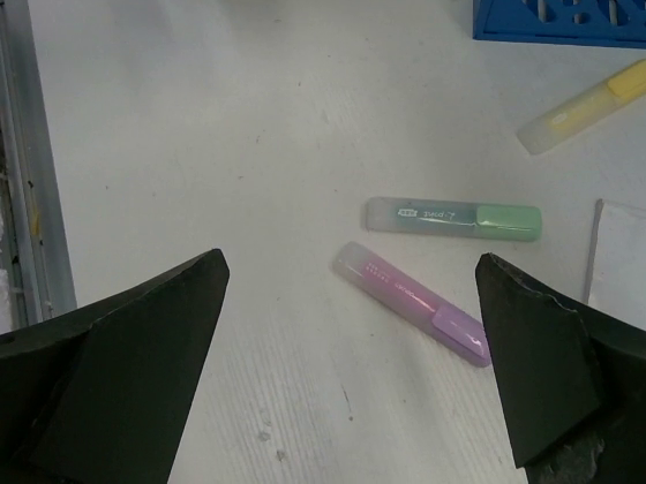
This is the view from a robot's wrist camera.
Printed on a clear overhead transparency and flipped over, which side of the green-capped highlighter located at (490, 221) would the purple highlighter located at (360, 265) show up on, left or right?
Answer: Right
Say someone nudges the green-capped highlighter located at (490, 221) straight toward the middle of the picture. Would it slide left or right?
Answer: Left
